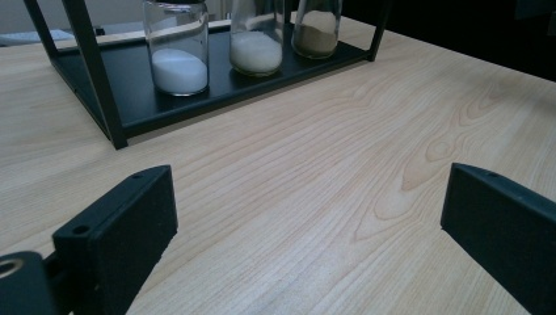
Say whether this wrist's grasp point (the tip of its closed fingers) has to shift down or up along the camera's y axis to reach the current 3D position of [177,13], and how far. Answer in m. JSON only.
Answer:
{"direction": "up", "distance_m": 0.137}

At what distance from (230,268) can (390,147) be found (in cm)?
20.2

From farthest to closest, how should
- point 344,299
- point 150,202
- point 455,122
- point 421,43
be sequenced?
1. point 421,43
2. point 455,122
3. point 344,299
4. point 150,202

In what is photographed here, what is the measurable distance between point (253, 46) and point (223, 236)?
0.24 meters

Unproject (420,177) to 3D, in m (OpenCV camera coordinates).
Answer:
(0.130, 0.018, 0.259)

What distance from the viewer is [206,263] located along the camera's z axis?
17.1 cm

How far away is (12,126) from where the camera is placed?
25.6 centimetres

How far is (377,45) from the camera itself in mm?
455

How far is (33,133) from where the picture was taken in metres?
0.25

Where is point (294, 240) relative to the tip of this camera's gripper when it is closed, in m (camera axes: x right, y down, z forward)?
(0.001, 0.048, 0.078)

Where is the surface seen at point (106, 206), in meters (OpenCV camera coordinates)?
(-0.041, 0.012, 0.068)

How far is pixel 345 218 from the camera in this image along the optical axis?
212 millimetres

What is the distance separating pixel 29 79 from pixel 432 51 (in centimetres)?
63.6

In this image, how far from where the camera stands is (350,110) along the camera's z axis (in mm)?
341

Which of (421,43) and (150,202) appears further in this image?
(421,43)

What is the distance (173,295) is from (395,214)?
6.49 inches

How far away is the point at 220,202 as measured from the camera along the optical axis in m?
0.21

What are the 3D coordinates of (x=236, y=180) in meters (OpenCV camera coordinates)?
(-0.034, 0.018, 0.232)

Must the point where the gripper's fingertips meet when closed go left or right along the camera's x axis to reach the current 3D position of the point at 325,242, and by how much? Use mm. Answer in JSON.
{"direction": "right", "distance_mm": 23}

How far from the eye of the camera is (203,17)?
0.28 meters

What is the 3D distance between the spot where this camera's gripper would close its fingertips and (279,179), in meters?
0.13

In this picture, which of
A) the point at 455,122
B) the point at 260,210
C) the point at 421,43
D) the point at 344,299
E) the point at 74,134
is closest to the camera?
the point at 344,299

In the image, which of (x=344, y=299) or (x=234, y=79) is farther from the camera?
(x=234, y=79)

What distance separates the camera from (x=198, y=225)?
0.19 m

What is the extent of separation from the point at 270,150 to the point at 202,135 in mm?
68

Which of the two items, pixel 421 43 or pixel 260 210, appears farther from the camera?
pixel 421 43

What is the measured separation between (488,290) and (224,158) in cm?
21.2
